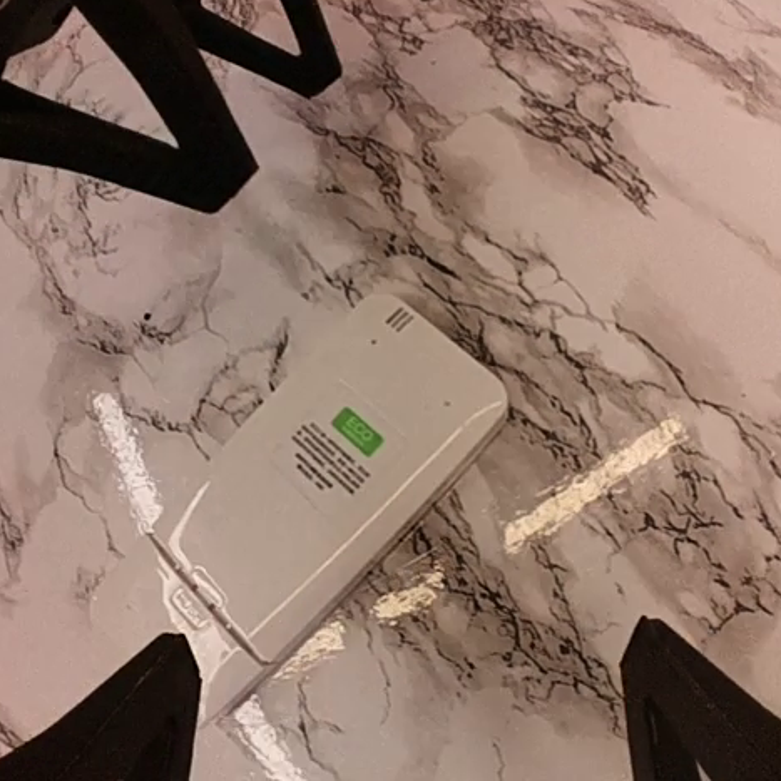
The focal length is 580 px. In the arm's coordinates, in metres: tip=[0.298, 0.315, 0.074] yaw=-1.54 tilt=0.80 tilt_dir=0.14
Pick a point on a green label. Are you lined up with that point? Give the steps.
Green label: at (348, 422)
Going straight down, the gripper lands at: (434, 628)
Error right in the picture ≈ -0.022 m
Error up in the picture ≈ 0.058 m
Picture right, in the arm's axes = (cos(yaw), sin(yaw)) = (cos(-1.54), sin(-1.54)) = (0.031, -1.000)
Picture up, in the arm's axes = (-sin(yaw), cos(yaw)) = (1.000, 0.031)
Move = error right * picture right + error up * picture up = -0.022 * (0.031, -1.000) + 0.058 * (1.000, 0.031) = (0.057, 0.024) m
Target = tip + move = (0.298, 0.315) + (0.057, 0.024) = (0.355, 0.339) m
Length of the move = sqrt(0.057^2 + 0.024^2) = 0.062 m
Lined up (within 0.02 m)? 0.062 >= 0.02, so no
